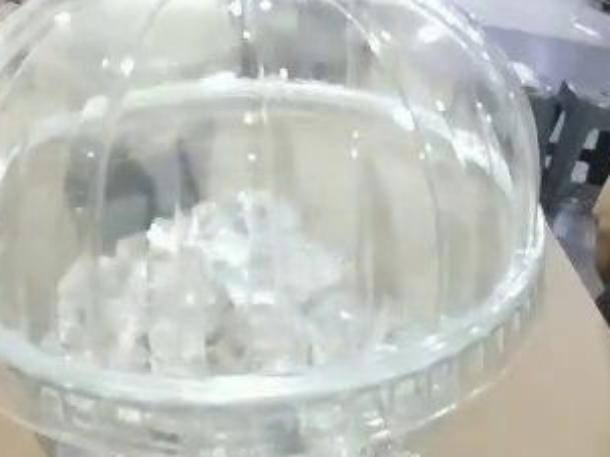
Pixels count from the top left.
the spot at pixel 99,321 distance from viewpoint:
77 mm
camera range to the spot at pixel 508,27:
4416 mm
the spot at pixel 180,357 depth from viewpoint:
75 mm
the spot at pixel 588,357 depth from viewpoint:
384 mm
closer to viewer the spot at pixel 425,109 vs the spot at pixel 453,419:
the spot at pixel 425,109
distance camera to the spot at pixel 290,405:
75 mm
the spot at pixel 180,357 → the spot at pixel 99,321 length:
10 mm
